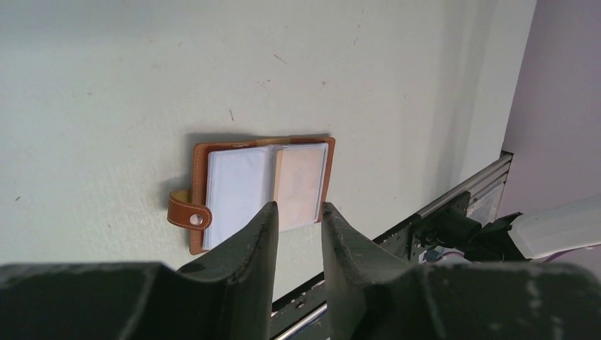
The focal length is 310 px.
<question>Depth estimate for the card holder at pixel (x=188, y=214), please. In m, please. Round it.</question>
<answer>0.24m</answer>
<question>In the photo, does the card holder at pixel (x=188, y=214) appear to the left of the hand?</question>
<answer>yes</answer>
